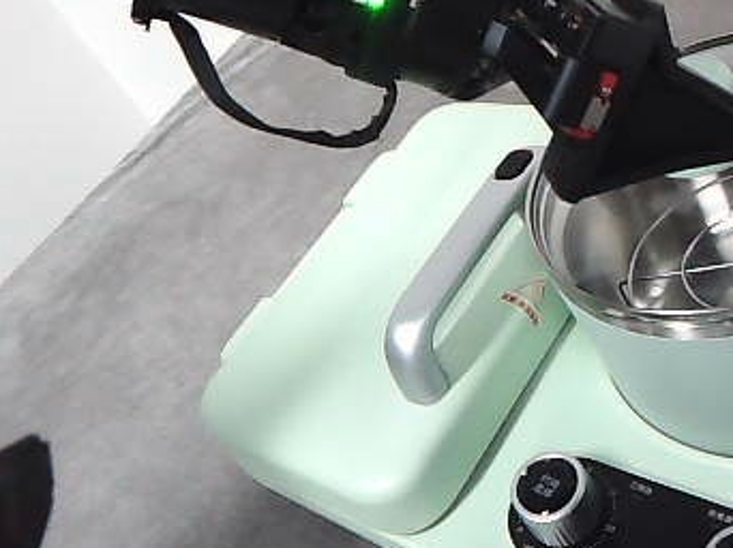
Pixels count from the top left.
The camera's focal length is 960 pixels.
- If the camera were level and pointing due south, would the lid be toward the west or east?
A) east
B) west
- B
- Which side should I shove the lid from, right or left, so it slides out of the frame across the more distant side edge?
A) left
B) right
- B
